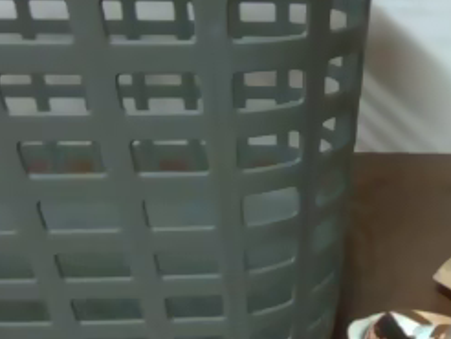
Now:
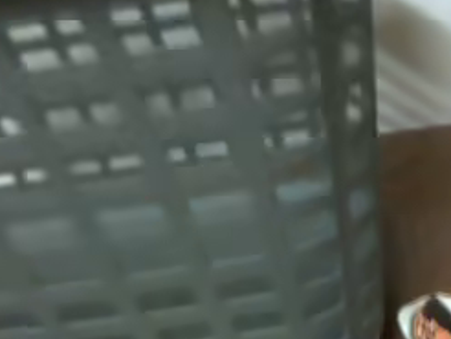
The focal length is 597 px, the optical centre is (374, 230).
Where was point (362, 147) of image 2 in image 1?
[340, 127]
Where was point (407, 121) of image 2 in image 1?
[378, 145]
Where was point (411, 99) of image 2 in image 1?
[385, 123]
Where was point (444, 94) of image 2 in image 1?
[418, 122]
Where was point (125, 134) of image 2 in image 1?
[74, 56]
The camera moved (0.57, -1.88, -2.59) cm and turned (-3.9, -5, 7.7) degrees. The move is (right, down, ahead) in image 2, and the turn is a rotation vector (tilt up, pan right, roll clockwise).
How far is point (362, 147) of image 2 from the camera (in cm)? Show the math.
Same point in image 1: (340, 127)
Lens distortion: small
Without the rotation = (340, 127) rotated by (3.9, 5, -7.7) degrees = (375, 87)
Parallax in y = 87 - 147 = -60 px
Pixels from centre = 87 - 230 = -143 px
Depth = (focal length * move down - pixels from centre * move ahead) / parallax = (597 * (-1.88) - (-143) * (-2.59)) / (-60) = (-1122.36 - 370.37) / (-60) = -1492.73 / (-60) = 24.9 cm
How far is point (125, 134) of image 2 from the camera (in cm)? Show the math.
Same point in image 1: (74, 56)
Lens distortion: small
Without the rotation = (74, 56) rotated by (3.9, 5, -7.7) degrees = (109, 57)
Parallax in y = 57 - 134 = -77 px
Pixels from centre = 57 - 230 = -173 px
Depth = (focal length * move down - pixels from centre * move ahead) / parallax = (597 * (-1.88) - (-173) * (-2.59)) / (-77) = (-1122.36 - 448.07) / (-77) = -1570.43 / (-77) = 20.4 cm
